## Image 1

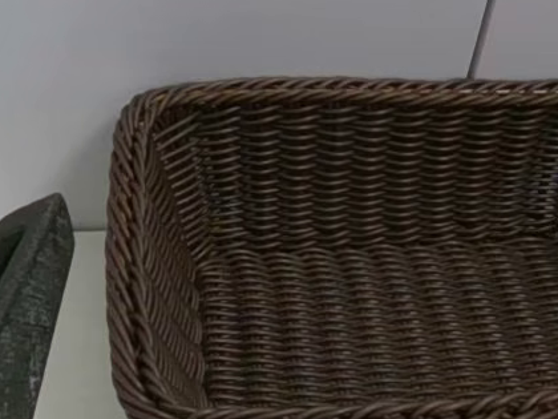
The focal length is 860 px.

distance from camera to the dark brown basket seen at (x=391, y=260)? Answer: about 19.3 inches
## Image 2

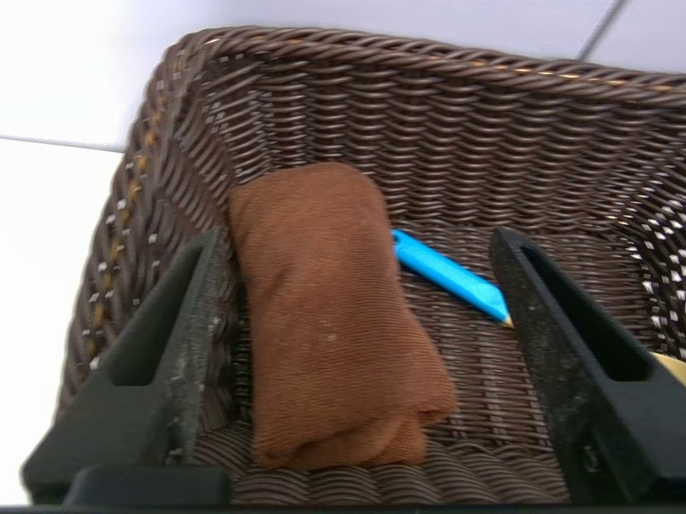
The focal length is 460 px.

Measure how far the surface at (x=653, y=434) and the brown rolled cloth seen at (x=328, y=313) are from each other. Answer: about 5.0 inches
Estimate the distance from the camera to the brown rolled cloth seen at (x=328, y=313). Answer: about 7.3 inches
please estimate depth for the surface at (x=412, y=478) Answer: about 6.6 inches
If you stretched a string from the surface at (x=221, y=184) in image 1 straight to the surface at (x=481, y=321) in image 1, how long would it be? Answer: about 6.3 inches
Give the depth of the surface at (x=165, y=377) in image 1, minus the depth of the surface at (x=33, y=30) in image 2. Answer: 5.2 inches
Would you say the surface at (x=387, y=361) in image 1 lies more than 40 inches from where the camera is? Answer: no
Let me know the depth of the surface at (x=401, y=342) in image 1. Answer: about 17.7 inches
